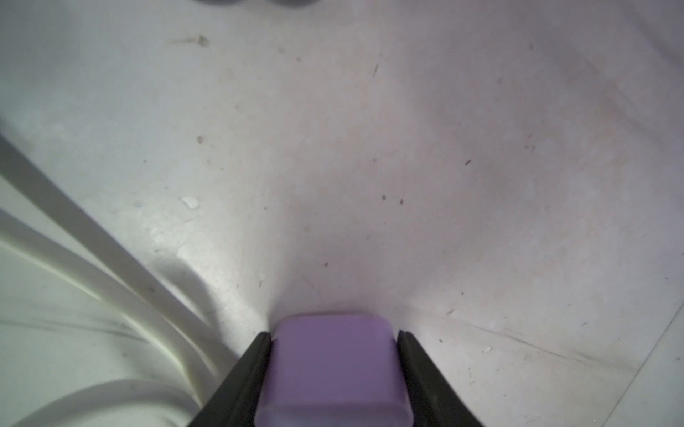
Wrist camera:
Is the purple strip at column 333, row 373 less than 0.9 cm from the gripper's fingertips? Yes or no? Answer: no
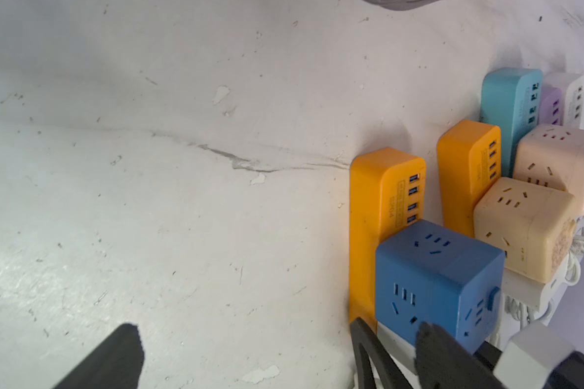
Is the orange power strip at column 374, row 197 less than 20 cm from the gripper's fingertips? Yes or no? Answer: yes
